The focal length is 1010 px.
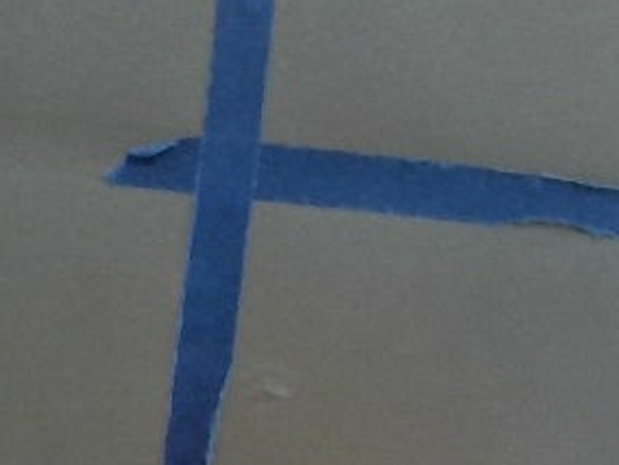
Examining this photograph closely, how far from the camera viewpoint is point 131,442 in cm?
17.1

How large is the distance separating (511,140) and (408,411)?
1.96 inches

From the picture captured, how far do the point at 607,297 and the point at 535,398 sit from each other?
21mm

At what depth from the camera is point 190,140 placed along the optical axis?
17.1 centimetres

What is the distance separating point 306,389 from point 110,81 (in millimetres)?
62

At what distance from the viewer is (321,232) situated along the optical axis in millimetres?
175

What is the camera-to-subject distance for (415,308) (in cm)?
17.8

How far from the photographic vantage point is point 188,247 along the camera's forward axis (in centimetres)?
17.1

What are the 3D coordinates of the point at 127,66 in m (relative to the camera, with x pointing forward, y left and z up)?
(0.169, 0.031, 0.028)

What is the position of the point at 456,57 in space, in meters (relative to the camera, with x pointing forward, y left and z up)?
(0.177, -0.025, 0.030)

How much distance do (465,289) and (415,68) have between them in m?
0.039

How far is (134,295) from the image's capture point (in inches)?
6.70

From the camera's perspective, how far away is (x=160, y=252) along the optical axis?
17.1 cm

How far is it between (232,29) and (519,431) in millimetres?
85

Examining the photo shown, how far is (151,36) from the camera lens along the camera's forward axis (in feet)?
0.555

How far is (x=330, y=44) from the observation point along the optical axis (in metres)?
0.174

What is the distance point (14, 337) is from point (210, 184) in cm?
4.2

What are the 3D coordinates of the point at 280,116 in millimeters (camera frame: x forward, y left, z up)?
(173, 5, 20)
